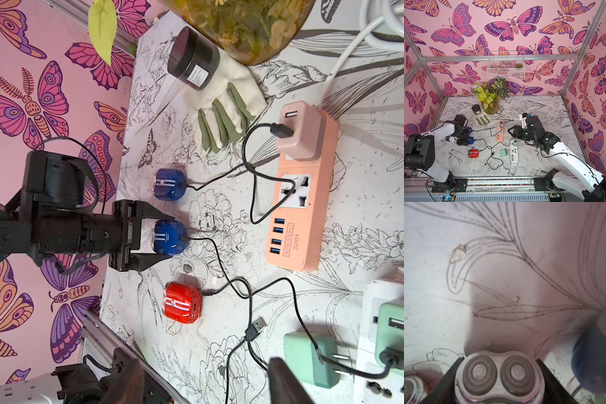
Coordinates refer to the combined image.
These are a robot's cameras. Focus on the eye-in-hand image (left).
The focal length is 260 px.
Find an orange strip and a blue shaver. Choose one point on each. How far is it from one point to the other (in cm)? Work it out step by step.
Orange strip: at (300, 207), depth ≈ 27.3 cm
Blue shaver: at (170, 236), depth ≈ 43.0 cm
Difference across the image ≈ 16.2 cm
Depth difference = 43.0 − 27.3 = 15.7 cm
Straight-line distance = √(difference across the image² + depth difference²) = √(16.2² + 15.7²) = 22.6 cm
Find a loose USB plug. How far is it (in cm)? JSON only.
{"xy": [259, 324], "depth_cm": 32.5}
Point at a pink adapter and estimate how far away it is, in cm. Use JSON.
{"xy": [299, 132], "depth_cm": 23.3}
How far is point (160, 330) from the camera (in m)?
0.48
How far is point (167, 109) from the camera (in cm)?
54.9
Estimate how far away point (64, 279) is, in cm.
70.3
